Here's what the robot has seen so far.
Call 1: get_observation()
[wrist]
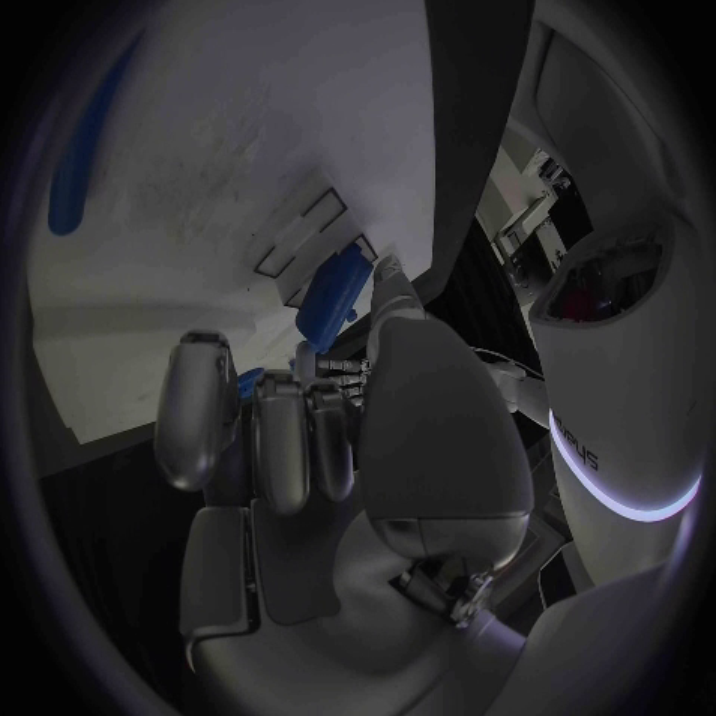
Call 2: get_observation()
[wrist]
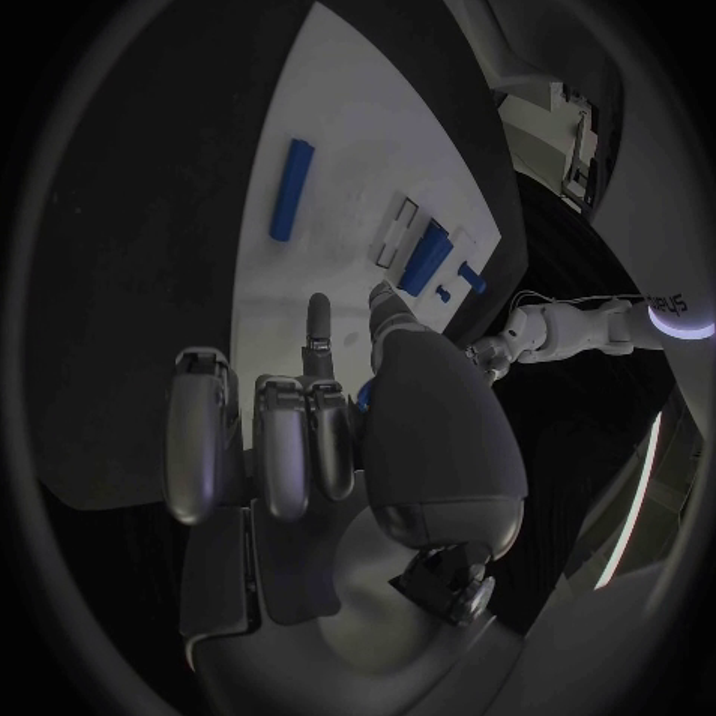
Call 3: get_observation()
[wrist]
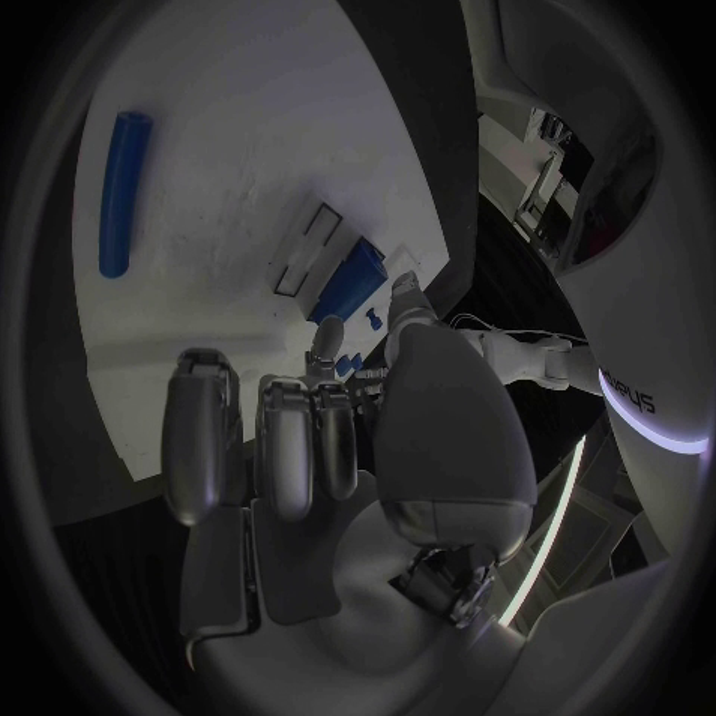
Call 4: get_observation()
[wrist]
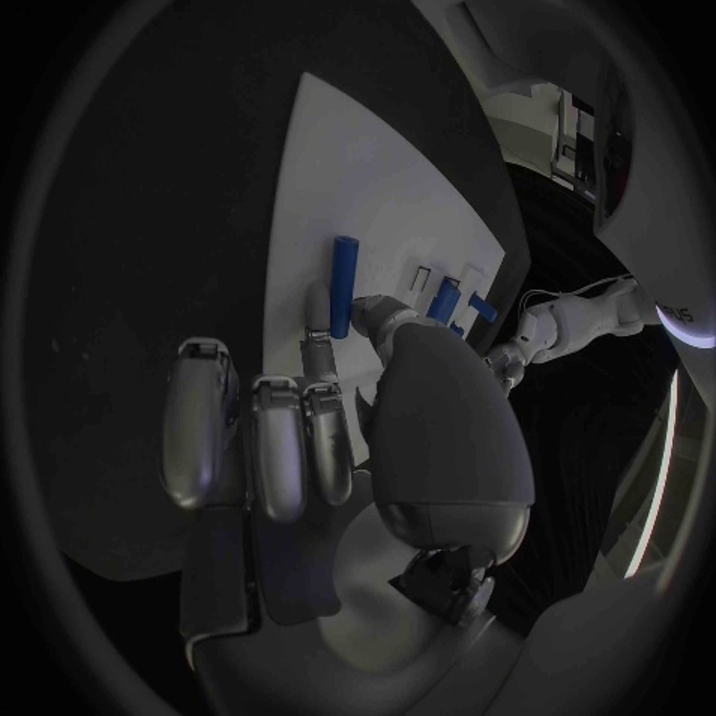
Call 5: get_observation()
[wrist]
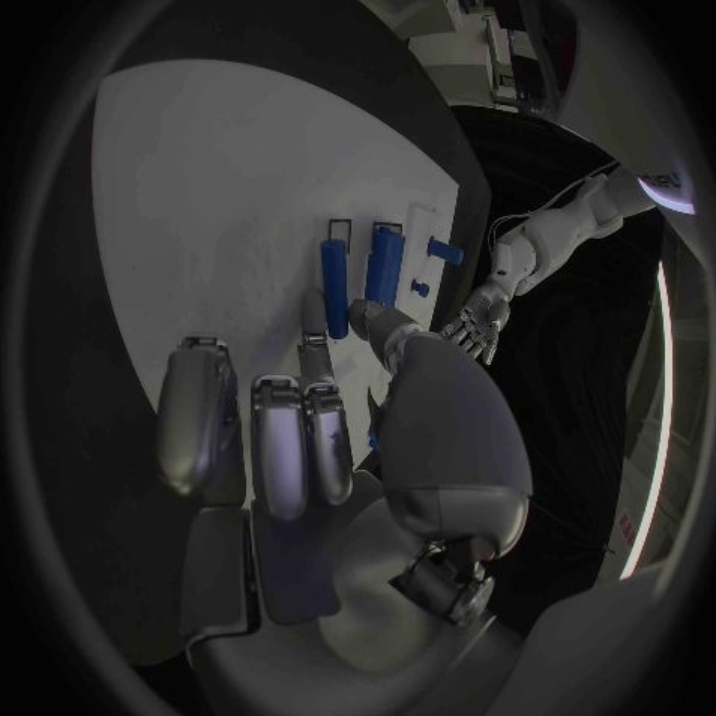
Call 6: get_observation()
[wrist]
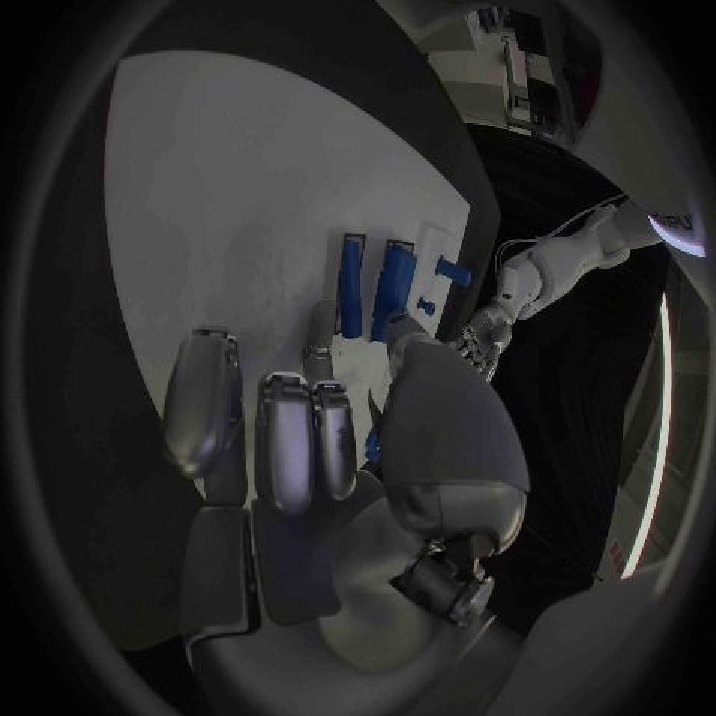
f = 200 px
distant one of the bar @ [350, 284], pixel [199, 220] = bar @ [350, 284]
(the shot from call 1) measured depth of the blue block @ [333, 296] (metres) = 0.13
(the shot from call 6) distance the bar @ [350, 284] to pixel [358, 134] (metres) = 0.08
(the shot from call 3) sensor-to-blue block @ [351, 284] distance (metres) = 0.14
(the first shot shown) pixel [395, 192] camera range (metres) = 0.12
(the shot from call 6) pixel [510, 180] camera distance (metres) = 0.78
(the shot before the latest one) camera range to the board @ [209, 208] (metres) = 0.07
